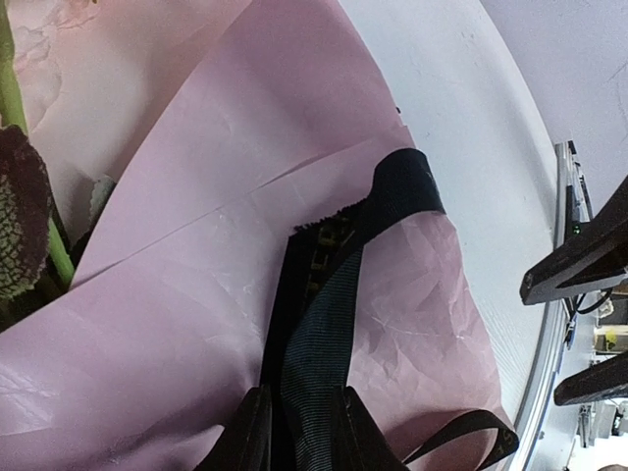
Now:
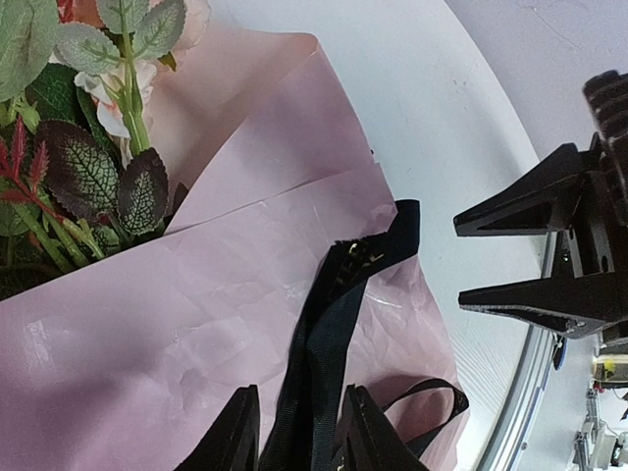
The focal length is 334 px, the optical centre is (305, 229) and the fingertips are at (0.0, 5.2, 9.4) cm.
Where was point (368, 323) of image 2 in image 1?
[392, 361]
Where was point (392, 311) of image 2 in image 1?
[424, 342]
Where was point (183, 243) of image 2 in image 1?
[100, 297]
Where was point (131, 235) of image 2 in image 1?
[3, 302]
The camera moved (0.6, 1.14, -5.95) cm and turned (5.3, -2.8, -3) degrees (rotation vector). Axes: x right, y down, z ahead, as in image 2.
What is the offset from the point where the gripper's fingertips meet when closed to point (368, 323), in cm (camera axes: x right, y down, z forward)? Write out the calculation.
In image 1: (392, 361)
Lens distortion: large, but it mostly cancels out here
Corrected for the turn = (392, 361) rotated by (-5.3, 2.8, 3) degrees = (406, 406)
Shift in y = 406 - 323 = 83 px
Pixels from centre = 406 - 229 = 177 px
Depth = (focal length · move down - pixels from centre · move ahead) / shift = (334 · 1.14 - 177 · (-5.95)) / 83 = (380.76 - (-1053.15)) / 83 = 1433.91 / 83 = 17.3 cm
Right of the camera ≈ 3.4 cm
Down from the camera ≈ 5.0 cm
Offset = (right, down, depth) - fingertips = (3.4, 5.0, 17.3) - (0.0, 5.2, 9.4) = (3.4, -0.2, 7.9) cm
Would closing now pinch that exact spot? no
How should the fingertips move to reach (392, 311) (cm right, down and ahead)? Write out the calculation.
In image 1: (424, 342)
Lens distortion: large, but it mostly cancels out here
Corrected for the turn = (424, 342) rotated by (-5.3, 2.8, 3) degrees = (440, 387)
Shift in y = 387 - 311 = 76 px
Pixels from centre = 387 - 229 = 158 px
Depth = (focal length · move down - pixels from centre · move ahead) / shift = (334 · 1.14 - 158 · (-5.95)) / 76 = (380.76 - (-940.1)) / 76 = 1320.86 / 76 = 17.4 cm
Right of the camera ≈ 4.7 cm
Down from the camera ≈ 4.5 cm
Offset = (right, down, depth) - fingertips = (4.7, 4.5, 17.4) - (0.0, 5.2, 9.4) = (4.7, -0.7, 8.0) cm
Would closing now pinch that exact spot? no
